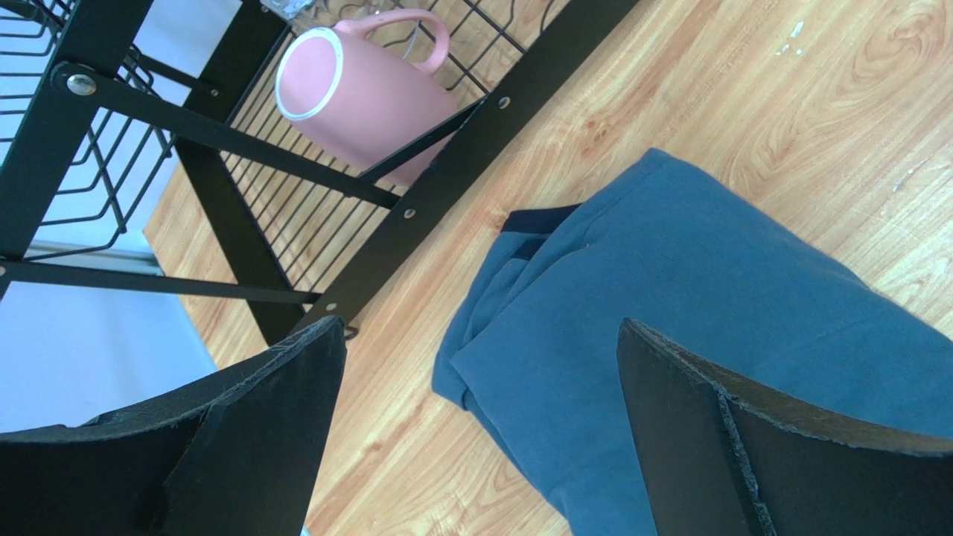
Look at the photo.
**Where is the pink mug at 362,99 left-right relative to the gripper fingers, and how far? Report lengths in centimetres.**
7.2 cm to the left

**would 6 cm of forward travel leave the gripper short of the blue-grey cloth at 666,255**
yep

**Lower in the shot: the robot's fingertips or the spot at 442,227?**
the robot's fingertips

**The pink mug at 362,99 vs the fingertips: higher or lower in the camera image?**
higher

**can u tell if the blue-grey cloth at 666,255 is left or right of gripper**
right

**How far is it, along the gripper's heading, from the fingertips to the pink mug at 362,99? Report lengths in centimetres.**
17.9 cm

